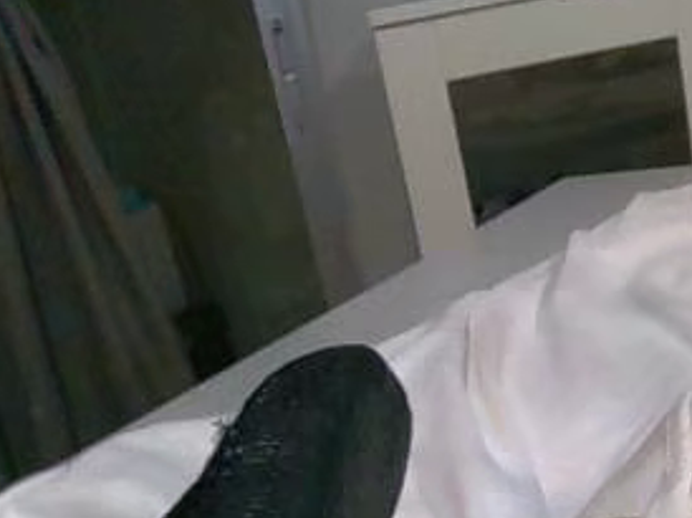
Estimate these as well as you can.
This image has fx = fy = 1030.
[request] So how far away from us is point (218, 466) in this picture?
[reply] 8 cm
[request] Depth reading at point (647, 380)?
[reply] 39 cm
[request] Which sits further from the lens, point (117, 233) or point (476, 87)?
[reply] point (117, 233)
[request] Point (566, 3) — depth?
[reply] 102 cm
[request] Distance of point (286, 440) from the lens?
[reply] 8 cm
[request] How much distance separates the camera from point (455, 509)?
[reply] 31 cm
